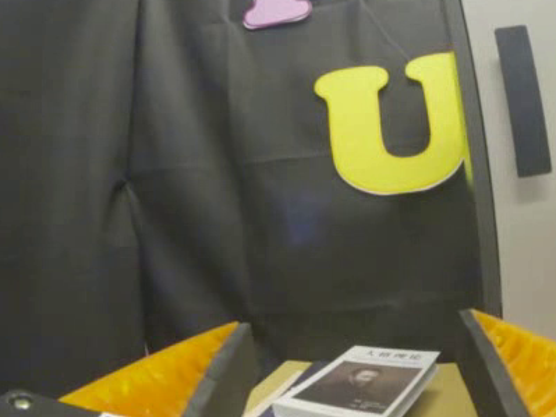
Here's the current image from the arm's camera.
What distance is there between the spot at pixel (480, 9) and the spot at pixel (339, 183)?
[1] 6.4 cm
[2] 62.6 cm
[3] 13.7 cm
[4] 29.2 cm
[2] 62.6 cm
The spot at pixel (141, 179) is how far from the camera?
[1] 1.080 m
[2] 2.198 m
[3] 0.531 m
[1] 1.080 m
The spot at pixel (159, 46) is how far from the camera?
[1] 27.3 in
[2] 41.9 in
[2] 41.9 in
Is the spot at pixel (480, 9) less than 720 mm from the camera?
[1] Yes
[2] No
[1] Yes
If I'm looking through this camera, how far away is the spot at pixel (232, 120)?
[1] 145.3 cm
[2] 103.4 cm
[2] 103.4 cm
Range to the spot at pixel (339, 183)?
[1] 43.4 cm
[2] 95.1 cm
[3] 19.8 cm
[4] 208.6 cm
[2] 95.1 cm
